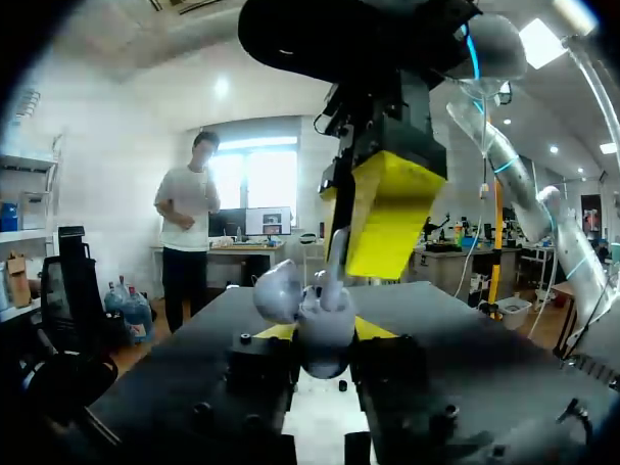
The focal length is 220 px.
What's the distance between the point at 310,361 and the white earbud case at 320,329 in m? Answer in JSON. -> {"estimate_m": 0.021}
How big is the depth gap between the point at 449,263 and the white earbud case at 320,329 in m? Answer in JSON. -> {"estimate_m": 1.248}
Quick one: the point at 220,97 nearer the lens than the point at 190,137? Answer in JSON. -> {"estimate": true}
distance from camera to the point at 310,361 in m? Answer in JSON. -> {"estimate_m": 0.092}
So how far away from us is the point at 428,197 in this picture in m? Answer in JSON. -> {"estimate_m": 0.059}
